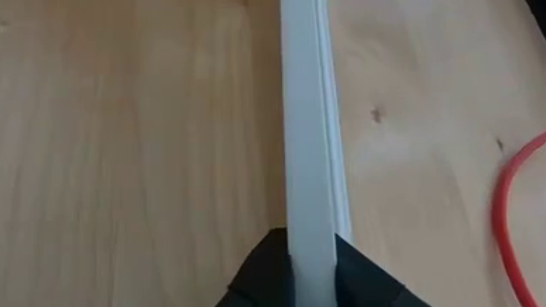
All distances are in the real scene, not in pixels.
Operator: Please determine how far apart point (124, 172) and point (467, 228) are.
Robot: 13.5 cm
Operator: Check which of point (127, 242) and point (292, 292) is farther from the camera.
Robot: point (127, 242)
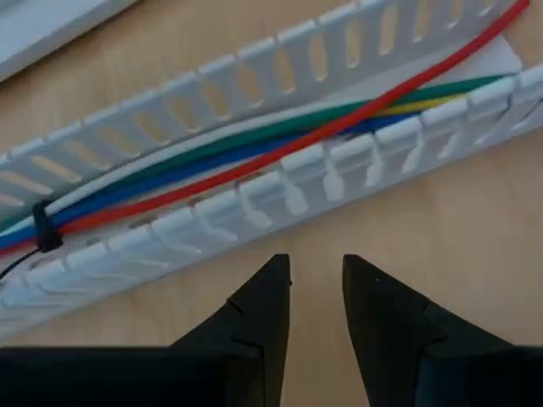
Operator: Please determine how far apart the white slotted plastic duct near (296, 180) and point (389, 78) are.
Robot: 7.9 cm
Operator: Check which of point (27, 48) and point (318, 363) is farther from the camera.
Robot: point (27, 48)
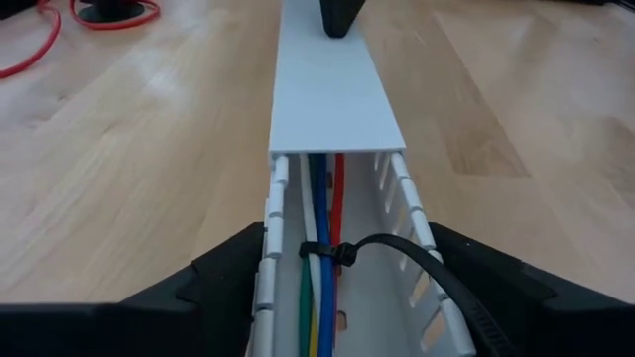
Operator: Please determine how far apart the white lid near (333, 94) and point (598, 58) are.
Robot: 30.8 cm
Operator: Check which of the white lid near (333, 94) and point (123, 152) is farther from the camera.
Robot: point (123, 152)
